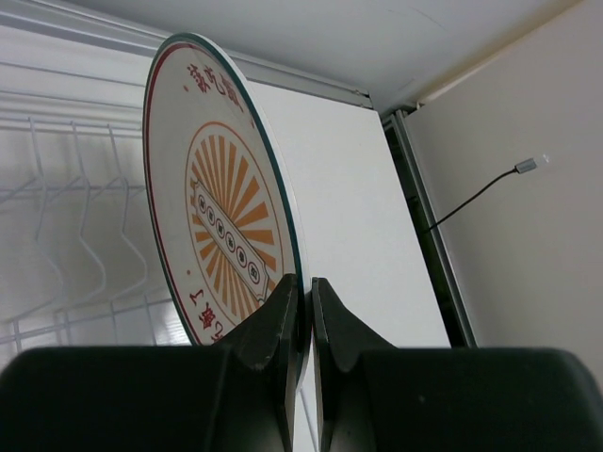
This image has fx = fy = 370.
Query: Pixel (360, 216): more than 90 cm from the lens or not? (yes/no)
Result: No
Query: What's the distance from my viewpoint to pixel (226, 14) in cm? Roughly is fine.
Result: 48 cm
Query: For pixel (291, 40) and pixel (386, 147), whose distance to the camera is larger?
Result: Pixel (386, 147)
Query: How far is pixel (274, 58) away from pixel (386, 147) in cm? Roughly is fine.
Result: 25 cm
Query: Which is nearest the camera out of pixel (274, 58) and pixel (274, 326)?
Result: Pixel (274, 326)
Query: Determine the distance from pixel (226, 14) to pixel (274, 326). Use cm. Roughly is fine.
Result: 50 cm
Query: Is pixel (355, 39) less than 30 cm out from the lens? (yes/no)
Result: No
